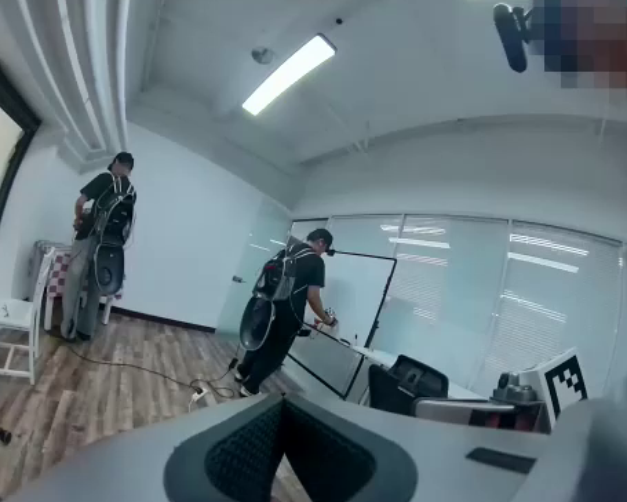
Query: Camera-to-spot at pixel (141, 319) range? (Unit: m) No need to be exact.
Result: The depth is 2.2 m.
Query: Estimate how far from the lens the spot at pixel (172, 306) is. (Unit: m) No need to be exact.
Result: It's about 2.5 m away.
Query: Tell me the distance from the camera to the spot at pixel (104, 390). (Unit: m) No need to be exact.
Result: About 0.8 m.
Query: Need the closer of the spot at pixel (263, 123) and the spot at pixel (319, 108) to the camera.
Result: The spot at pixel (319, 108), it seems.
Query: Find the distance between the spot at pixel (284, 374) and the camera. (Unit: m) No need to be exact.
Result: 2.4 m, roughly.
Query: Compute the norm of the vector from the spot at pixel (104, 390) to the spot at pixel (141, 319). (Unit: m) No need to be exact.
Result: About 1.7 m.
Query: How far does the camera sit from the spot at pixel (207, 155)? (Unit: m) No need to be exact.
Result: It's about 2.8 m away.
